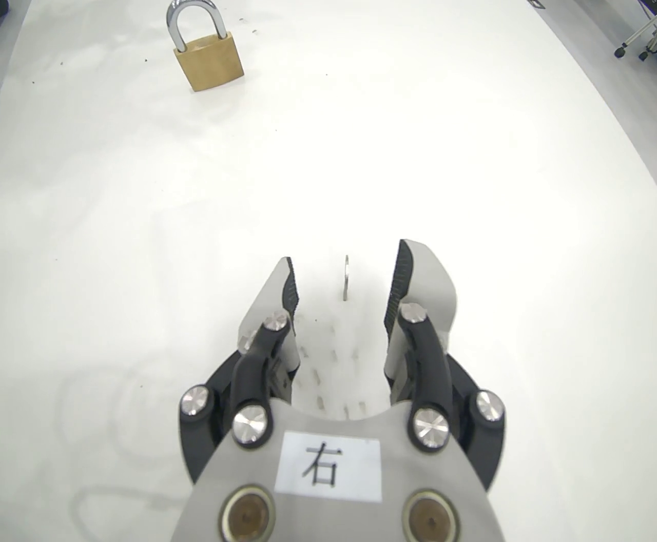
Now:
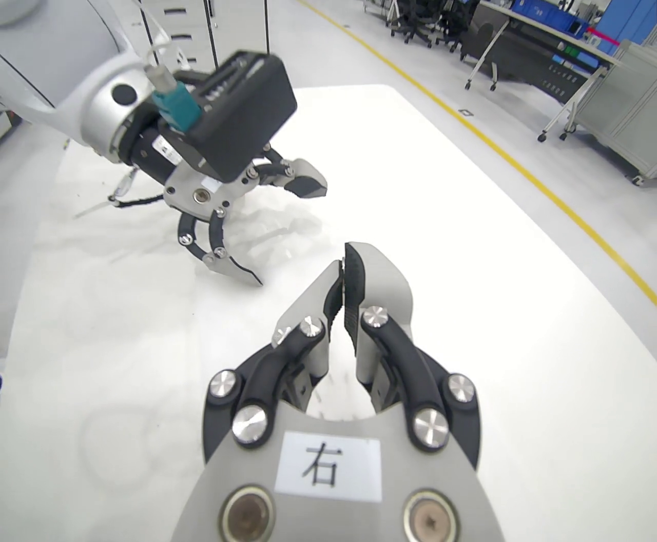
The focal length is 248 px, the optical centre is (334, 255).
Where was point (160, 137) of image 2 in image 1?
out of view
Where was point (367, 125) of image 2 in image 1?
out of view
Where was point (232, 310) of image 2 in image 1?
[226, 251]
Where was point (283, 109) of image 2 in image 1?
out of view
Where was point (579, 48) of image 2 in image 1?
out of view
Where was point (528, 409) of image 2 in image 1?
[601, 409]
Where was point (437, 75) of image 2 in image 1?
out of view
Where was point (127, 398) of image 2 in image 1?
[97, 358]
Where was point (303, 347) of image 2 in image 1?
on the gripper
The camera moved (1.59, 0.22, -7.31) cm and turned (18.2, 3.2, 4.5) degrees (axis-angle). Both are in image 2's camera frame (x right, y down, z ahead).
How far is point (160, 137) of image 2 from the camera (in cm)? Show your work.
Same point in image 1: out of view, so can't triangulate
Estimated depth ≈ 17.2 cm
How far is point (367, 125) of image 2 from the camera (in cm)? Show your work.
Same point in image 1: out of view, so can't triangulate
Estimated depth ≈ 43.8 cm
